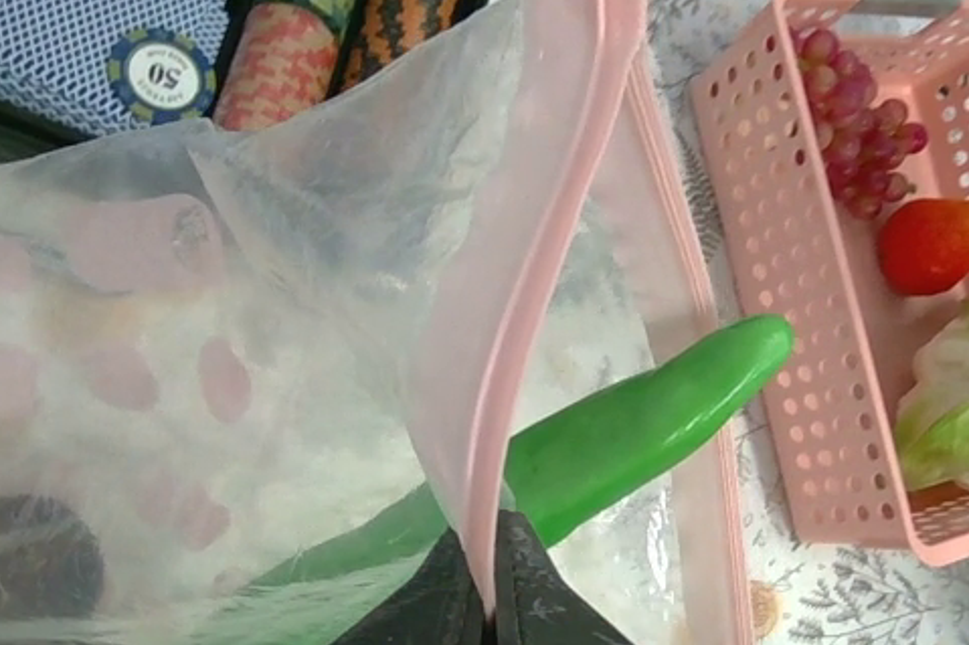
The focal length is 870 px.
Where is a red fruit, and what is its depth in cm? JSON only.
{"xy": [943, 237], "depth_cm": 49.5}
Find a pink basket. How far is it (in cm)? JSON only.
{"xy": [967, 67], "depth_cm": 53.9}
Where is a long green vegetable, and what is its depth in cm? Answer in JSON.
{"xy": [591, 451], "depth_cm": 17.3}
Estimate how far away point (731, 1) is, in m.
0.52
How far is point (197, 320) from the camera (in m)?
0.35
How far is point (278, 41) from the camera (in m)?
0.35
